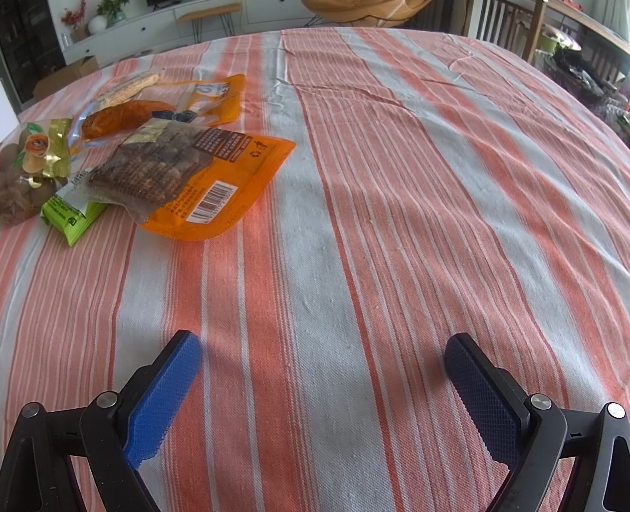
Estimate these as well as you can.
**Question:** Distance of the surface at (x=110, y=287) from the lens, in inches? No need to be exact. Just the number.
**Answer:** 5

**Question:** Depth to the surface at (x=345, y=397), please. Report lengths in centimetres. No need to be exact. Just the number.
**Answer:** 10

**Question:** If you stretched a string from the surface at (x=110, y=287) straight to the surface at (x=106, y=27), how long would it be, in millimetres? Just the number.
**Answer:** 3031

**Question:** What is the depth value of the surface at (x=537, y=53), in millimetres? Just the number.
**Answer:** 479

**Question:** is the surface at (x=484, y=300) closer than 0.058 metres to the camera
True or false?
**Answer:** false

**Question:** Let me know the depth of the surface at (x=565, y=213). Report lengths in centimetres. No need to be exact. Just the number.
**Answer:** 15

